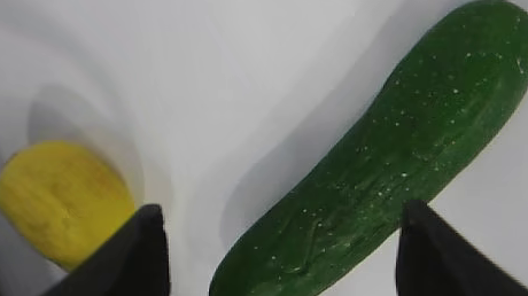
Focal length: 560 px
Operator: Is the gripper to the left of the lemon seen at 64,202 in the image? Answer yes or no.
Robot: no
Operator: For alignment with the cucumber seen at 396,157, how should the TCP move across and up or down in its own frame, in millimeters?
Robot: right: 46 millimetres / down: 27 millimetres
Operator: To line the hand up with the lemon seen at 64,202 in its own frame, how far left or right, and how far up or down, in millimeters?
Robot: left: 97 millimetres / down: 68 millimetres
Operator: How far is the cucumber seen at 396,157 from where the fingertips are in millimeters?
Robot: 103 millimetres
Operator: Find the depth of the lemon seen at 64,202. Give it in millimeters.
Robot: 262 millimetres
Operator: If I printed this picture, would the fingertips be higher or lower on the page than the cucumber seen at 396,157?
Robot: lower
